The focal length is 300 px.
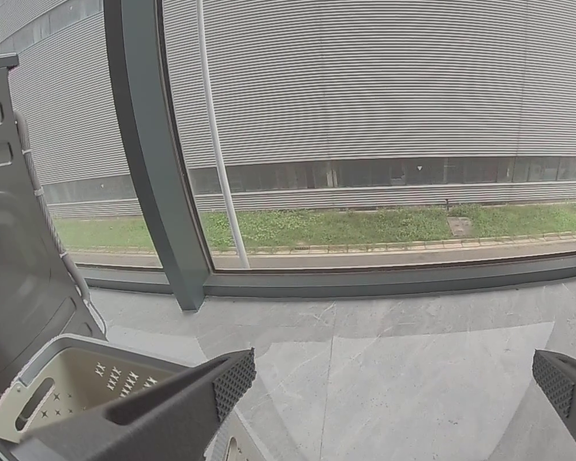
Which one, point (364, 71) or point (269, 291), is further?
point (269, 291)

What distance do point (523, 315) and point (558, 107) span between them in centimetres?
65.7

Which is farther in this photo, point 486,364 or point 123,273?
point 123,273

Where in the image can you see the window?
(388, 48)

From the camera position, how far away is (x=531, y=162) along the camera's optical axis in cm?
69.5

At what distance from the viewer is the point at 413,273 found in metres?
0.937

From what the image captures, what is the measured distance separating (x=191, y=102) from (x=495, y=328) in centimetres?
110.5

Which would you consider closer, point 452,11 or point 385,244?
point 452,11

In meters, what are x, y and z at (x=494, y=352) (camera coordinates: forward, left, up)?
(0.635, -0.515, -0.340)

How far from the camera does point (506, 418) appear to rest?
0.481m

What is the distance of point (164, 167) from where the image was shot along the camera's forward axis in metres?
0.887

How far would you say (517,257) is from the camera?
0.855 metres

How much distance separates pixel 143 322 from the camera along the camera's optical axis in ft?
3.405

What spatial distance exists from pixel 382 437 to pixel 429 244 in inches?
23.78

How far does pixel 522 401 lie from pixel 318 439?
46.6 centimetres

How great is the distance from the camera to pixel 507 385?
54.7 cm

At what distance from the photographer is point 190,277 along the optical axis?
1020 mm

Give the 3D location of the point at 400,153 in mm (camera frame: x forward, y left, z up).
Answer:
(791, -312, 220)
